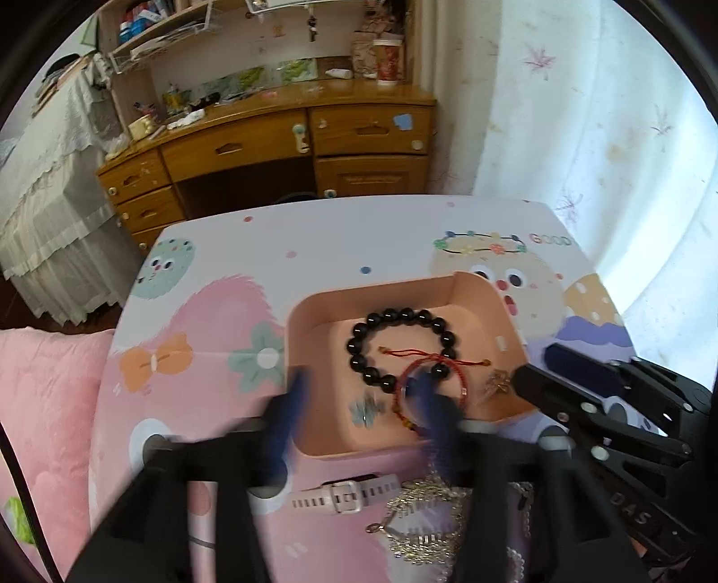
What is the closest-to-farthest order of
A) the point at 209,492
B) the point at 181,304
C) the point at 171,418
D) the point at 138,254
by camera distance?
the point at 209,492, the point at 171,418, the point at 181,304, the point at 138,254

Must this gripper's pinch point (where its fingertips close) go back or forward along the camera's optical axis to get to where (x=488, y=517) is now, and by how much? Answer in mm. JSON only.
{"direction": "back", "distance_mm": 88}

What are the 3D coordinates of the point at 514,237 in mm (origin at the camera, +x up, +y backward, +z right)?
(91, -326, 213)

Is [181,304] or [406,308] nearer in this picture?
[406,308]

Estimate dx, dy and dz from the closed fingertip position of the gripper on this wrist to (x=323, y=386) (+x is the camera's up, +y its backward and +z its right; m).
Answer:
(-0.033, -0.089, -0.028)

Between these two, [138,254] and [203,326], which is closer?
[203,326]

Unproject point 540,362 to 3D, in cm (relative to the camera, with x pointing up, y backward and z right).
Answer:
(-5.6, -22.3, 17.8)

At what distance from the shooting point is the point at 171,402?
212mm

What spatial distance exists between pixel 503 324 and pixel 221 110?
936 millimetres

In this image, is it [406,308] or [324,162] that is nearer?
[406,308]

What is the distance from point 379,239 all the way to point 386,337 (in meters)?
0.14

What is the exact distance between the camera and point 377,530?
151mm

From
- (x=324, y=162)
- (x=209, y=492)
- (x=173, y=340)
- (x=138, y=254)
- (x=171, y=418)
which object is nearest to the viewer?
(x=209, y=492)

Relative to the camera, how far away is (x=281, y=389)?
222 millimetres

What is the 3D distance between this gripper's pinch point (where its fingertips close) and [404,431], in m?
0.10

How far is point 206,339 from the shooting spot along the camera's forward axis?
252 mm

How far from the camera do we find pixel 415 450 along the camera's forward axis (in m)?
0.19

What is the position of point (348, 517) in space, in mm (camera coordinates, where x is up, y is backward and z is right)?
(-158, -159, -7)

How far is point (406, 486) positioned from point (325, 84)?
110.0cm

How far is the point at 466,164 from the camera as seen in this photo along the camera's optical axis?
0.50m

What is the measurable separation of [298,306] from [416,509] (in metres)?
0.18

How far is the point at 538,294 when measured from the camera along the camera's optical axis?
27.0cm

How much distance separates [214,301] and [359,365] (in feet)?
0.59

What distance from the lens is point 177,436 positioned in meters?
0.19

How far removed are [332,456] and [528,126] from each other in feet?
1.72

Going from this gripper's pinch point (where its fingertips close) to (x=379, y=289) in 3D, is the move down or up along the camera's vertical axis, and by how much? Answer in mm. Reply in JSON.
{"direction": "up", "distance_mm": 47}

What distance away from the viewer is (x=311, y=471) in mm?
182
